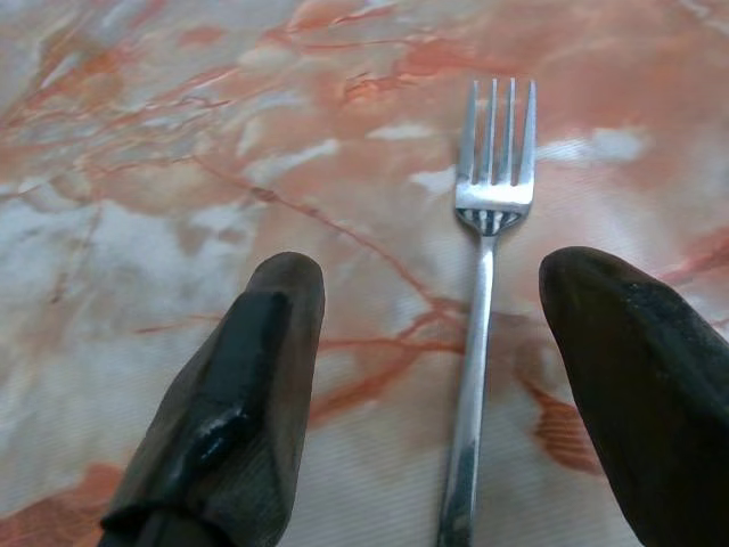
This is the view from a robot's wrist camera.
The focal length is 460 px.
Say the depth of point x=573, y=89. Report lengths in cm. 17 centimeters
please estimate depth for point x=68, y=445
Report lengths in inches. 5 inches
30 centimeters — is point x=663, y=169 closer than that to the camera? yes
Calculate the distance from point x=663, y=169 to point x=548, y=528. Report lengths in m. 0.11 meters
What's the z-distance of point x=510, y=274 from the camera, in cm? 13 centimeters
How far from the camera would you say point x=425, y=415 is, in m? 0.11 meters
